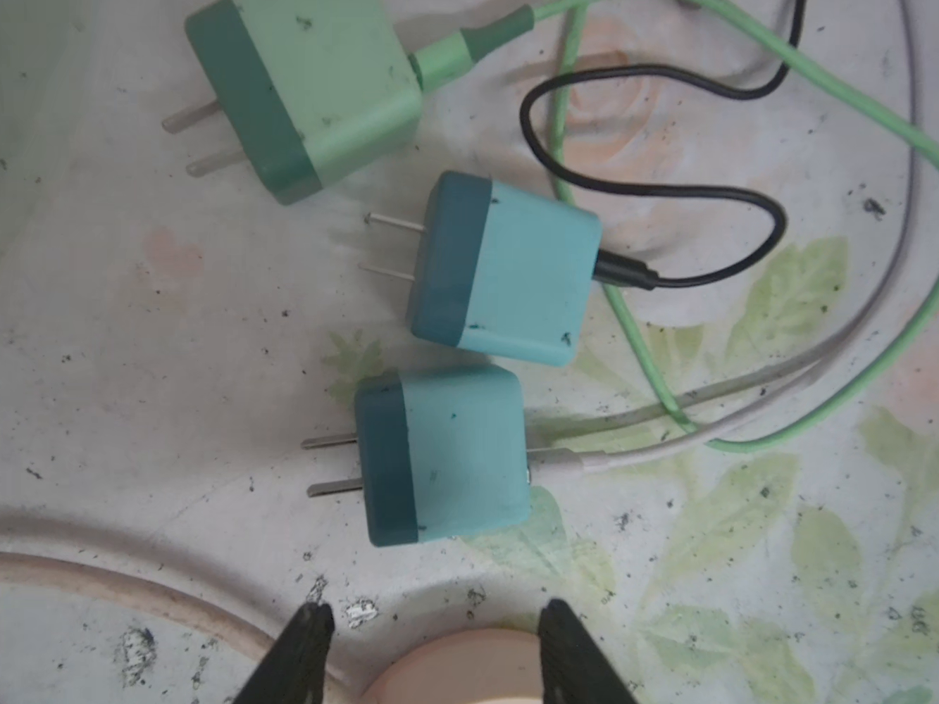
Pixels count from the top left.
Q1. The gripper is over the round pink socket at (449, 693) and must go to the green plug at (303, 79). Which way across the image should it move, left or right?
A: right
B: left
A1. B

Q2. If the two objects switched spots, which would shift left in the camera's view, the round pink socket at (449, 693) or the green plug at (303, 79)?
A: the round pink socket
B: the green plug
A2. A

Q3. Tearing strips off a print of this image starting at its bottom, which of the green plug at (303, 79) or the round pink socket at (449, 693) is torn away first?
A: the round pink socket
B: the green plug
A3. A

